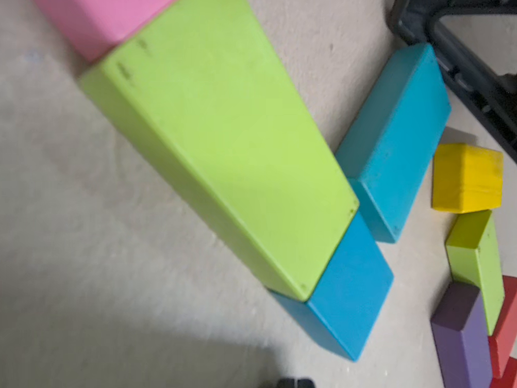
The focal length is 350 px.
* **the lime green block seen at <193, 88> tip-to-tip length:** 5.7 cm
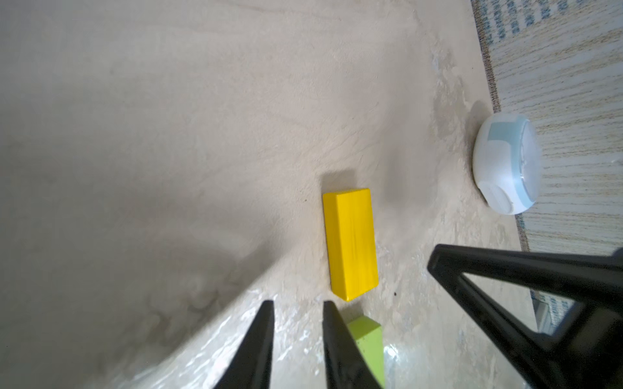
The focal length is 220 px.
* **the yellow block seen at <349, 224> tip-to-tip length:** 6.0 cm
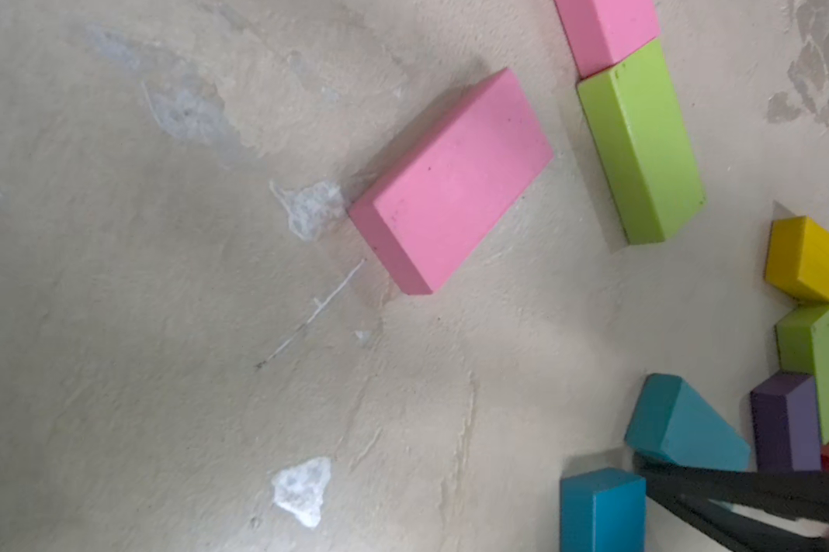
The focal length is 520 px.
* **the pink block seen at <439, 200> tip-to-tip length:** 6.1 cm
